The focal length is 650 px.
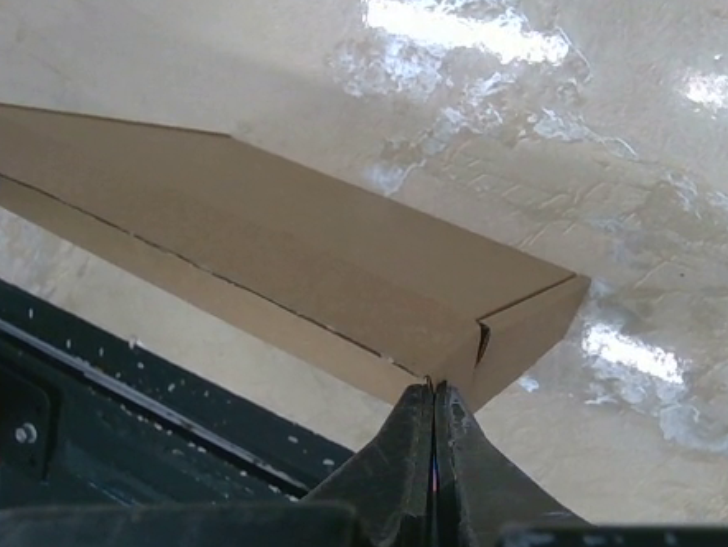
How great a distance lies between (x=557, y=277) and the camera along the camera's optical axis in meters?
0.254

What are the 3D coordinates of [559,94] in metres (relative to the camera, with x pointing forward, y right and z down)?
(0.266, 0.081, -0.074)

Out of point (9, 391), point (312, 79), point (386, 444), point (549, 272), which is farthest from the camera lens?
point (9, 391)

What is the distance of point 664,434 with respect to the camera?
0.256 meters

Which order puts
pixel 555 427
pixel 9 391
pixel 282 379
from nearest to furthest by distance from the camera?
1. pixel 555 427
2. pixel 282 379
3. pixel 9 391

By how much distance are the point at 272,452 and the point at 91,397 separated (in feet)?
0.447

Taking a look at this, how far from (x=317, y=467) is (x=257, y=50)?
0.719 ft

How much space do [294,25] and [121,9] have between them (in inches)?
4.54

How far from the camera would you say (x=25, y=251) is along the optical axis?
44.6 centimetres

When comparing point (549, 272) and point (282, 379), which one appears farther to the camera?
point (282, 379)

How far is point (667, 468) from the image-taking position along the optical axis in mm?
257

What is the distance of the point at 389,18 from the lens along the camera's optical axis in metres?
0.300

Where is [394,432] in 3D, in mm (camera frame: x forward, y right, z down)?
(110, 5, 27)

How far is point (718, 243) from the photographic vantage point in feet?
0.787

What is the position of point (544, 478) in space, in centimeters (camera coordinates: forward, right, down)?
(28.5, 8.3, 9.4)

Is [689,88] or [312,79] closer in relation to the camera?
[689,88]

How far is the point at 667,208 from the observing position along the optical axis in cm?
24.8

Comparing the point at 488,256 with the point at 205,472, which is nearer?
the point at 488,256

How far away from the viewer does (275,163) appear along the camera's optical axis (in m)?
0.312

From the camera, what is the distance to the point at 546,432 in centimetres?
28.3

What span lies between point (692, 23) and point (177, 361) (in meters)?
0.315

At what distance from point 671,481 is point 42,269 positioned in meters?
0.393

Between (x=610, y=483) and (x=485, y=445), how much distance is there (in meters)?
0.202
